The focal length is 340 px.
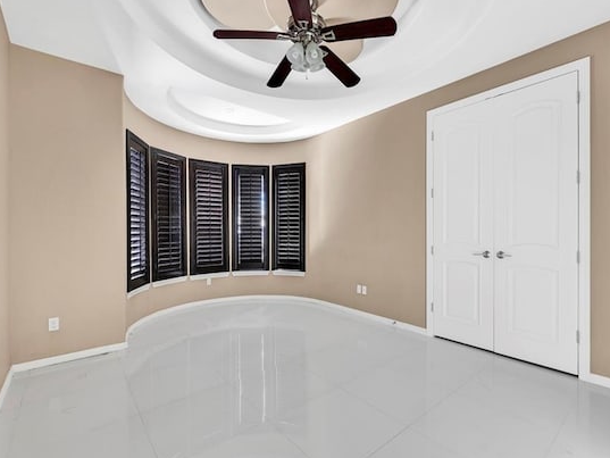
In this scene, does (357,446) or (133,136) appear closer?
(357,446)

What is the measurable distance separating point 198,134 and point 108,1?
2.95 meters

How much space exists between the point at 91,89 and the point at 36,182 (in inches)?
39.6

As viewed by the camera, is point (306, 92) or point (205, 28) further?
point (306, 92)

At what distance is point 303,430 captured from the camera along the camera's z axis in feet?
6.81

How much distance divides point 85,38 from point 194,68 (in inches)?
32.8

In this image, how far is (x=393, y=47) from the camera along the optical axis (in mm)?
3037

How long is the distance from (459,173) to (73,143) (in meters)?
3.76

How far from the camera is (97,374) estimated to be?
294 centimetres

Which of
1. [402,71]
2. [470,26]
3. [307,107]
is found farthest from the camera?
[307,107]

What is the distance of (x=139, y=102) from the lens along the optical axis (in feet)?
13.6

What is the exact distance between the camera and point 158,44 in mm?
2882

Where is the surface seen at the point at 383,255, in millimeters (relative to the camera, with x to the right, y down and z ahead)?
(1025, 341, 4390)

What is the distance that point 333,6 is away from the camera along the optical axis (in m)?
2.54

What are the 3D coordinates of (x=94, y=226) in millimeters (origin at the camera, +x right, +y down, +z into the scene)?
(-2006, -20, 3382)

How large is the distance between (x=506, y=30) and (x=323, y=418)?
3.19 metres

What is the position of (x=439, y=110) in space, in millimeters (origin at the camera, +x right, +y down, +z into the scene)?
(1472, -1291, 3676)

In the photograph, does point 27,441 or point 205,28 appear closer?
point 27,441

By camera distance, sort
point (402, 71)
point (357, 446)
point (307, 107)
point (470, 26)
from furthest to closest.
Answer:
point (307, 107)
point (402, 71)
point (470, 26)
point (357, 446)

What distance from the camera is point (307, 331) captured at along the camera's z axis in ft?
13.3

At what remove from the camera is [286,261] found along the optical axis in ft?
19.1

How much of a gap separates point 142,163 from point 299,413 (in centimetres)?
367

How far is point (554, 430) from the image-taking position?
2.00 m
